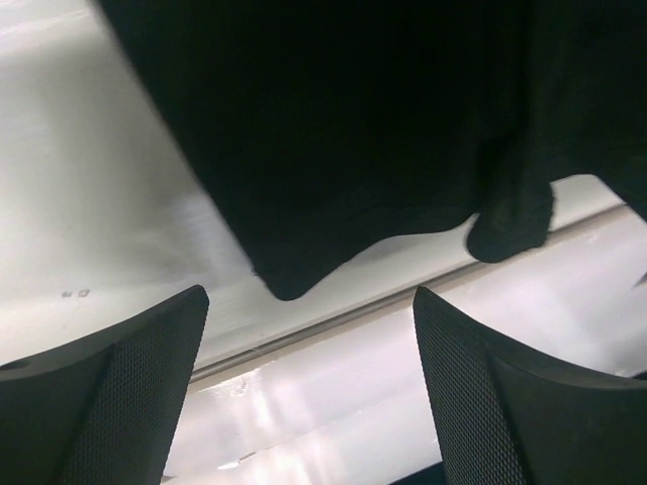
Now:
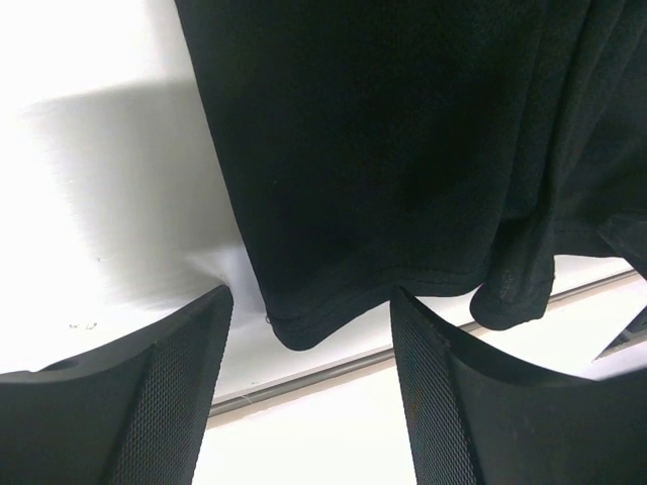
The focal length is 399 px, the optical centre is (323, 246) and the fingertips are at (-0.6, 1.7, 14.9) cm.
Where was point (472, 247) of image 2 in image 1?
[456, 176]
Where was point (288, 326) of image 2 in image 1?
[277, 277]
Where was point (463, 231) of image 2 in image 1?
[443, 160]
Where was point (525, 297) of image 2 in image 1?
[520, 225]
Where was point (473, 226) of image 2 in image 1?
[453, 153]
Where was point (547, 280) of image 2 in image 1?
[544, 204]
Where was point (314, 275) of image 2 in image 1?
[294, 223]
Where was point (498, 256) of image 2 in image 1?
[485, 184]
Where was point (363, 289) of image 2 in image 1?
[345, 234]
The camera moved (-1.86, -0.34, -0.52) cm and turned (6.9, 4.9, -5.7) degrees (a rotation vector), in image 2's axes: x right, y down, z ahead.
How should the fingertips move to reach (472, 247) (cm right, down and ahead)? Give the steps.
Same point in image 1: (456, 176)
Lens distortion: small
With the camera's turn undone = (456, 176) rotated by (-6.9, -4.9, 5.7) degrees = (421, 237)
Disparity in x = 421 - 472 = -51 px
Pixels from centre = 421 - 323 = 98 px
Depth = (focal length · move right - pixels from centre · move ahead) / disparity = (399 · (-1.86) - 98 · (-0.52)) / (-51) = (-742.14 - (-50.96)) / (-51) = -691.18 / (-51) = 13.6 cm
Right of the camera = (x - centre x) · depth / focal length = (472 - 323) · 13.6 / 399 = 5.1 cm
Down from the camera = (y - centre y) · depth / focal length = (247 - 246) · 13.6 / 399 = 0.0 cm
Offset = (right, down, depth) - fingertips = (5.1, 0.0, 13.6) - (-0.6, 1.7, 14.9) = (5.7, -1.7, -1.3) cm
Between the fingers? no
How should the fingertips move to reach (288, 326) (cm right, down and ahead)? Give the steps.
Same point in image 1: (277, 277)
Lens distortion: small
With the camera's turn undone = (277, 277) rotated by (-6.9, -4.9, 5.7) degrees = (236, 320)
Disparity in x = 236 - 288 = -52 px
Pixels from centre = 236 - 323 = -87 px
Depth = (focal length · move right - pixels from centre · move ahead) / disparity = (399 · (-1.86) - (-87) · (-0.52)) / (-52) = (-742.14 - 45.24) / (-52) = -787.38 / (-52) = 15.1 cm
Right of the camera = (x - centre x) · depth / focal length = (288 - 323) · 15.1 / 399 = -1.3 cm
Down from the camera = (y - centre y) · depth / focal length = (326 - 246) · 15.1 / 399 = 3.0 cm
Offset = (right, down, depth) - fingertips = (-1.3, 3.0, 15.1) - (-0.6, 1.7, 14.9) = (-0.7, 1.3, 0.2) cm
Between the fingers? maybe
